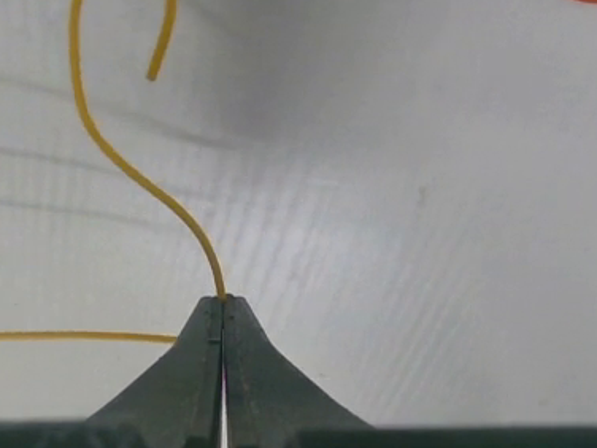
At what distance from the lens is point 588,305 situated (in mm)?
196

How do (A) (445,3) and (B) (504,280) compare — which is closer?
(A) (445,3)

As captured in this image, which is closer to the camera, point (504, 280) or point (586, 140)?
point (586, 140)

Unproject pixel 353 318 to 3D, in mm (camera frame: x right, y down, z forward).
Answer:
(17, 30, 201)

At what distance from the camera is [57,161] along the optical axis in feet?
0.53

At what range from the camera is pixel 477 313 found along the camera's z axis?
19.9 centimetres

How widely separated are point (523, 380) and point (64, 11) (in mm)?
186

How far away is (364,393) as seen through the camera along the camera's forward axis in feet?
0.74

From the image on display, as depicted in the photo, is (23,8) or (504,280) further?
(504,280)

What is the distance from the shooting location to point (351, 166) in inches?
6.41

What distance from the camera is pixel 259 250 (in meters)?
0.18

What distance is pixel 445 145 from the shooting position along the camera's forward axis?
15.9 centimetres

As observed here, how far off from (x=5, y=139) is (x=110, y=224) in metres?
0.04

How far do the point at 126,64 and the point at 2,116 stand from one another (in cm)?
3.8

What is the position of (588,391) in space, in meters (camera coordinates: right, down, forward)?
(0.100, 0.058, 0.225)

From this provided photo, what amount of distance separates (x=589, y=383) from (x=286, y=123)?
14.6 centimetres

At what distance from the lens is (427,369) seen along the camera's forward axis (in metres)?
0.22
